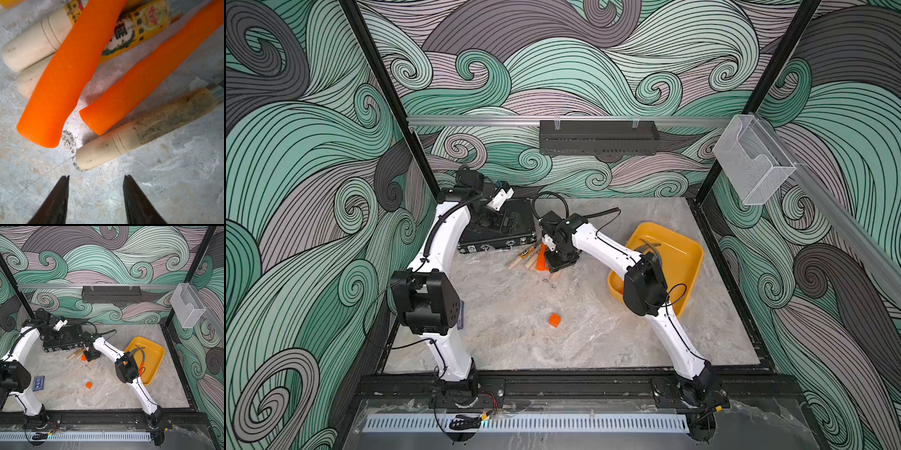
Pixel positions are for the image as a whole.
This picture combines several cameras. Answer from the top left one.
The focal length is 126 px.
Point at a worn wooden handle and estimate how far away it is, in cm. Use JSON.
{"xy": [149, 126], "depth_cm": 10.5}
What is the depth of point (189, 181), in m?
0.139
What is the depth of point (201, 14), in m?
0.087
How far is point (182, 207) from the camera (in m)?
0.151
